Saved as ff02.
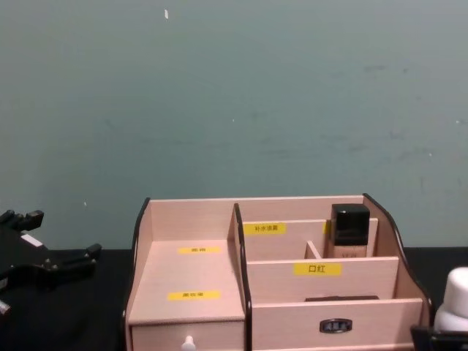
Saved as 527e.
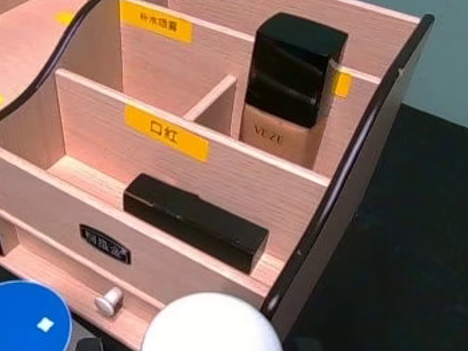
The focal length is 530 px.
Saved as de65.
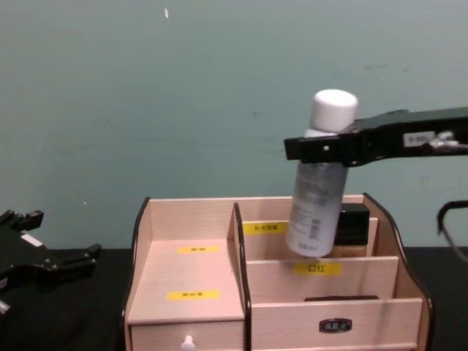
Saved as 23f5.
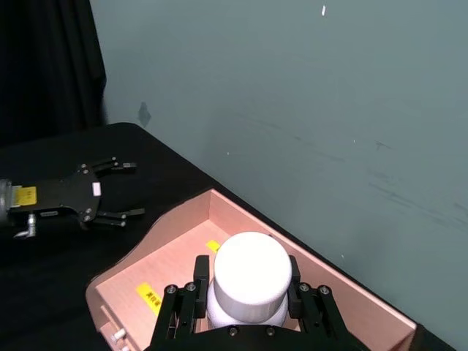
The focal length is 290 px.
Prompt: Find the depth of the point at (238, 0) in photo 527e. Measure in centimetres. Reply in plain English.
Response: Close to 33.3cm.

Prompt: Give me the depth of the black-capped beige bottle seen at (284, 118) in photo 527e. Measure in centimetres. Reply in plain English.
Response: 26.2cm.

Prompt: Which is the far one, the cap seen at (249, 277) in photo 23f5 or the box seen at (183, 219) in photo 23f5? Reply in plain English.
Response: The box, by depth.

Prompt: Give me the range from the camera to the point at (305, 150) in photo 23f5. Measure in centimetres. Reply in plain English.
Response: 47.2cm.

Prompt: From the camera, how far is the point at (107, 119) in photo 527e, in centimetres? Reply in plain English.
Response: Around 27.9cm.

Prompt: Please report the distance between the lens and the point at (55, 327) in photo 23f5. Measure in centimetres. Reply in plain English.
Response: 35.3cm.

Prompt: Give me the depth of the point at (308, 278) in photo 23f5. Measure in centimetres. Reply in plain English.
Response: 32.6cm, roughly.

